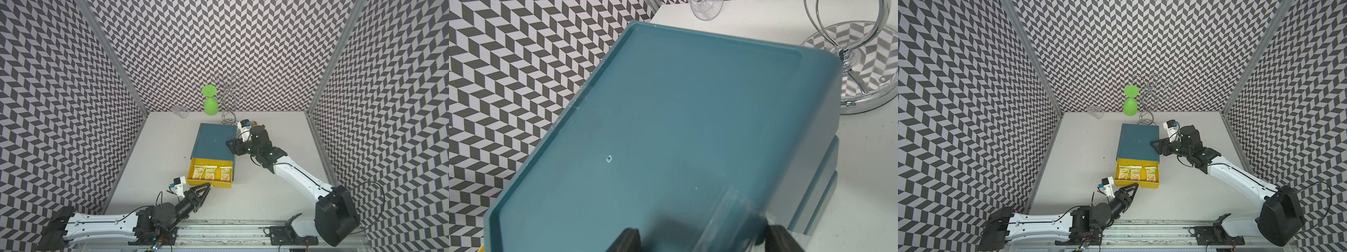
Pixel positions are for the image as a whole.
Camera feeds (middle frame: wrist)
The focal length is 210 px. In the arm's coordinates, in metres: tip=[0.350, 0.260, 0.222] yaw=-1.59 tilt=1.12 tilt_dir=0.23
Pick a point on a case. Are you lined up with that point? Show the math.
Case: pixel (666, 128)
Going straight down, the gripper lands at: (693, 234)
Error right in the image ≈ -0.015 m
Error up in the image ≈ 0.053 m
Image right, in the arm's axes = (cos(yaw), sin(yaw)) = (cos(-1.59), sin(-1.59)) = (-0.019, -1.000)
Image up, in the arm's axes = (-sin(yaw), cos(yaw)) = (1.000, -0.019)
Move = error right * image right + error up * image up = -0.015 * (-0.019, -1.000) + 0.053 * (1.000, -0.019) = (0.053, 0.014) m
Target = tip + move = (0.350, 0.260) + (0.053, 0.014) = (0.403, 0.274) m
Length of the move = sqrt(0.053^2 + 0.014^2) = 0.055 m
Lined up (within 0.02 m)? 0.055 >= 0.02, so no
